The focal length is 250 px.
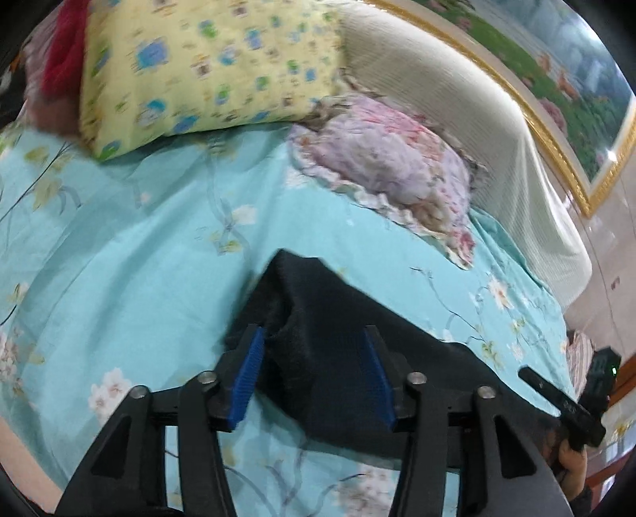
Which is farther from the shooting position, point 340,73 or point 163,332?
point 340,73

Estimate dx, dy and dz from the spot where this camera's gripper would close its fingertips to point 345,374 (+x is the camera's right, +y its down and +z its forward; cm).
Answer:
(2.5, 4.7, 4.3)

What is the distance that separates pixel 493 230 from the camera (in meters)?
0.569

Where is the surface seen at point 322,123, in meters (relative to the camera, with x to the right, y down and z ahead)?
(0.019, -0.281, 0.422)

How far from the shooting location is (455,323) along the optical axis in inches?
13.02

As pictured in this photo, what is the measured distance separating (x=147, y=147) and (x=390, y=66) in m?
0.526

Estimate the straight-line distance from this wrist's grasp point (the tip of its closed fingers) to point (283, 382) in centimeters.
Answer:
5.9

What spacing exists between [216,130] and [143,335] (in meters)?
0.310

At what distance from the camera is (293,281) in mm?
189

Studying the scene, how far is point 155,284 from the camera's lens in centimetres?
16.4

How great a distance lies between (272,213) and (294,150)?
0.158m

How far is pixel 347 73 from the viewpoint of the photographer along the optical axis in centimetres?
42.5

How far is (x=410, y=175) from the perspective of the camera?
414 millimetres

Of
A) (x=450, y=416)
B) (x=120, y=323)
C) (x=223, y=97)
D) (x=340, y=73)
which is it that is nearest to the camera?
(x=450, y=416)

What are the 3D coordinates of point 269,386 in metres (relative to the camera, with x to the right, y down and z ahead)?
(-0.031, 0.086, 0.160)

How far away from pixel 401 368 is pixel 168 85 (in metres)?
0.279

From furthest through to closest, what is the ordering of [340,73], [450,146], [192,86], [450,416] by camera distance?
1. [450,146]
2. [340,73]
3. [192,86]
4. [450,416]

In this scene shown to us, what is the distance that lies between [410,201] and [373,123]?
6.75 inches

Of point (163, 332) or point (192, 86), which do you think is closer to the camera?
point (163, 332)

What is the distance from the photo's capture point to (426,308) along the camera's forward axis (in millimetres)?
317

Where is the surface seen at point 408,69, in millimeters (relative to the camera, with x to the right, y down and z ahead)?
(217, -451, 392)

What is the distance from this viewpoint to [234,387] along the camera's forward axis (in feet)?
0.231

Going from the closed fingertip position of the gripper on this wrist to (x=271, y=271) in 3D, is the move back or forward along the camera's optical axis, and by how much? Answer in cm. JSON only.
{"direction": "forward", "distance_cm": 6.1}

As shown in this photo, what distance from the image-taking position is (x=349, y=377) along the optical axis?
0.173 metres

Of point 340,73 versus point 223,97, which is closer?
point 223,97

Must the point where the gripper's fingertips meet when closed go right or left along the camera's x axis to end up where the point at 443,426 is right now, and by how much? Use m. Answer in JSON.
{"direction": "right", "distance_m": 0.037}

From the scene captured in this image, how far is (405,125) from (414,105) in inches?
3.45
